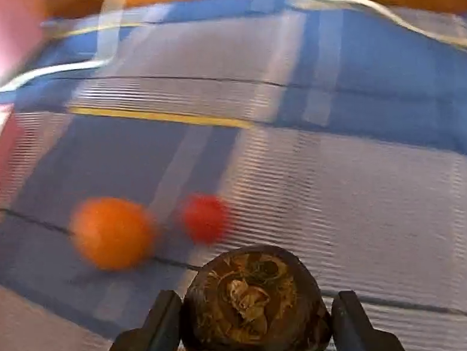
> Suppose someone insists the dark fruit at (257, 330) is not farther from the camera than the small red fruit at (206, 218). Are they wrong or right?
right
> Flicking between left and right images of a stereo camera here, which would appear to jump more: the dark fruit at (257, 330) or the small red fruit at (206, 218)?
the dark fruit
